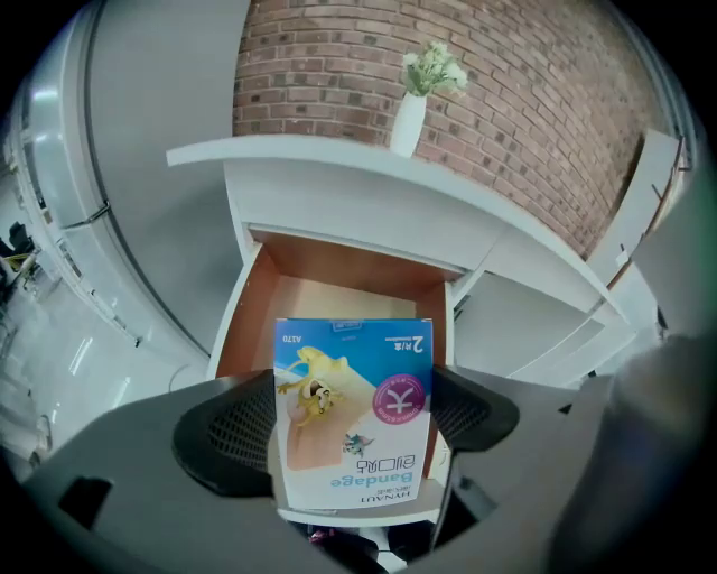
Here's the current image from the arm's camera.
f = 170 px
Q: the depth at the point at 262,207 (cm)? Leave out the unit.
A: 16.1
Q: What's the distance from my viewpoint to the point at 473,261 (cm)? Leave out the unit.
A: 18.7
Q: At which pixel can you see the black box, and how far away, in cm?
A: not found
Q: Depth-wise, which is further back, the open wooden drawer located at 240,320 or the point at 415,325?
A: open wooden drawer located at 240,320
